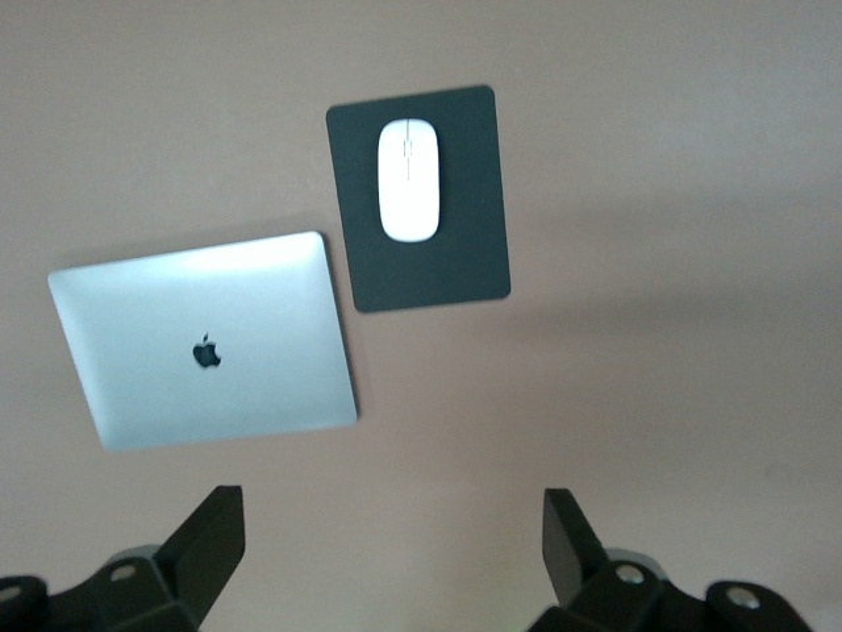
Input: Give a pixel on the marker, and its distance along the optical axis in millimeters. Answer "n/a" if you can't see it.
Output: n/a
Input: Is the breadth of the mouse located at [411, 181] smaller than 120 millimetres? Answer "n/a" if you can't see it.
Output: yep
